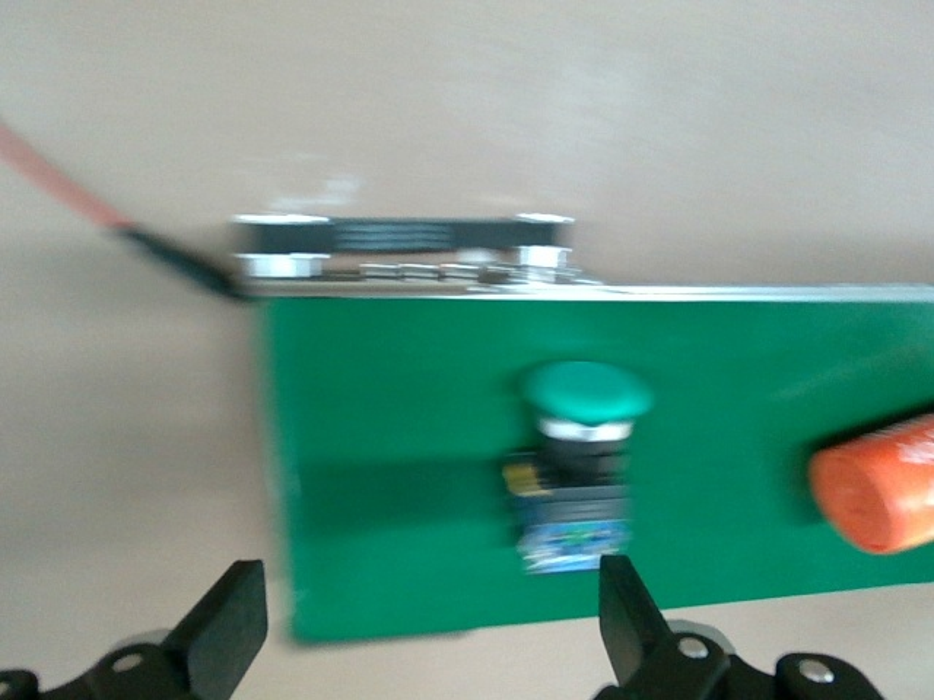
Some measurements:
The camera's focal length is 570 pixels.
To line up sideways with the green-capped button, should the gripper move to the left or to the right?
A: right B: left
A
To reach the green-capped button, which way would the orange cylinder need to slide across the image, right or left?
A: right B: left
B
In the image, which vertical direction moves the gripper away from the green-capped button?
A: up B: down
B
